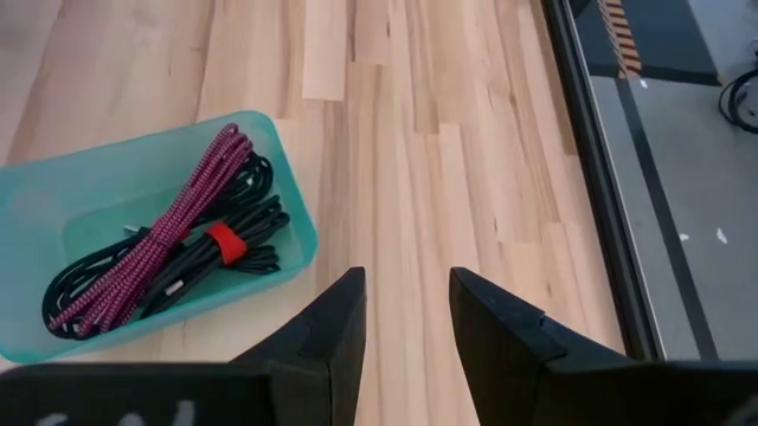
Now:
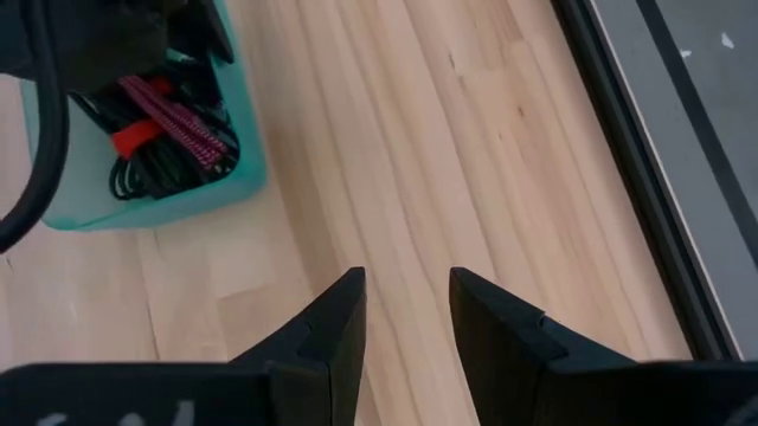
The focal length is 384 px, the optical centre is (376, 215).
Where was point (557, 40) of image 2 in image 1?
[590, 231]
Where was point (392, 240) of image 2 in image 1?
[406, 385]
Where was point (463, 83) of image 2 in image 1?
[502, 249]
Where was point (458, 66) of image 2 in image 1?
[500, 232]
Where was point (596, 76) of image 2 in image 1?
[620, 274]
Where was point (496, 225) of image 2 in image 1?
hidden
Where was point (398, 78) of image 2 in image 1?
[445, 229]
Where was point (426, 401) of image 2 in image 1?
out of view
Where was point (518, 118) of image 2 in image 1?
[544, 294]
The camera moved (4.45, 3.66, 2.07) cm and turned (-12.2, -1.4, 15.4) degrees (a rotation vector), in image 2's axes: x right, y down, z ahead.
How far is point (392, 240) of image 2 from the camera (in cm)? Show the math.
In image 1: (406, 385)
Lens distortion: small
With the camera's turn undone = (406, 385) rotated by (12.2, 1.4, -15.4) degrees = (444, 282)
Shift in x = 444 − 392 = 52 px
Pixels from centre = 444 − 376 = 68 px
Depth = (focal length × move right − pixels from centre × move ahead) / shift = (384 × 4.45 − 68 × 2.07) / 52 = (1708.8 − 140.76) / 52 = 1568.04 / 52 = 30.2 cm
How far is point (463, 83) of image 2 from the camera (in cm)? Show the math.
In image 1: (502, 249)
Lens distortion: small
With the camera's turn undone = (502, 249) rotated by (12.2, 1.4, -15.4) degrees = (508, 131)
Shift in y = 131 − 83 = 48 px
Pixels from centre = 131 − 215 = -84 px
Depth = (focal length × move down − pixels from centre × move ahead) / shift = (384 × 3.66 − (-84) × 2.07) / 48 = (1405.44 − (-173.88)) / 48 = 1579.32 / 48 = 32.9 cm
